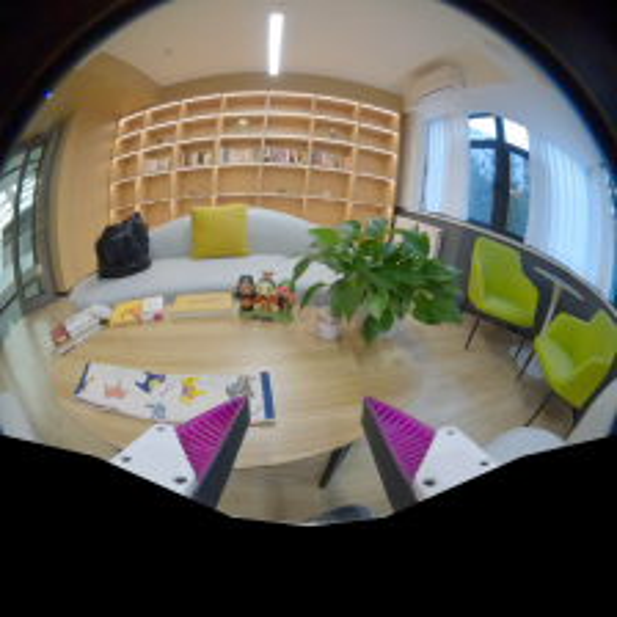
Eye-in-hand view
Pixel (395, 196) lies at roughly 9.6 feet from the camera.
In terms of distance to the camera, between pixel (152, 224) and pixel (249, 505) the larger belongs to pixel (152, 224).
In this image, the depth of pixel (282, 158) is roughly 8.6 feet.
The distance from the camera to pixel (486, 422) exceeds that to pixel (406, 480) by 2.8 feet.
From the lens, pixel (475, 172) is about 6.4 feet away.
The real-world distance between pixel (249, 505) and pixel (475, 172) is approximately 11.2 feet.
